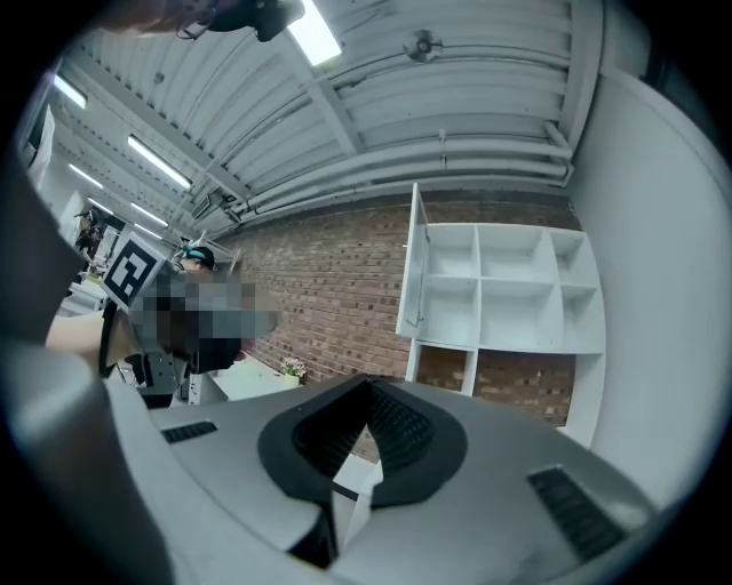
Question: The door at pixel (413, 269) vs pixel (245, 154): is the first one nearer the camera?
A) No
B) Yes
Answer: B

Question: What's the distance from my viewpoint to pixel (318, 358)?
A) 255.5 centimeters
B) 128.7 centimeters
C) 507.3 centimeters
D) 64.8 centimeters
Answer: B

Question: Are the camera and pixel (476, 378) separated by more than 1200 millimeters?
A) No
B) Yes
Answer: A

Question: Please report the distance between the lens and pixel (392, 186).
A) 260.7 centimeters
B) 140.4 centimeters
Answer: B

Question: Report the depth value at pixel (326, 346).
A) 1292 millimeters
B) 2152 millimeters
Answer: A

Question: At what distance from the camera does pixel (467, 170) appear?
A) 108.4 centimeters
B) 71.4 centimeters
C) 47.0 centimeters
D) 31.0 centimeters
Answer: A

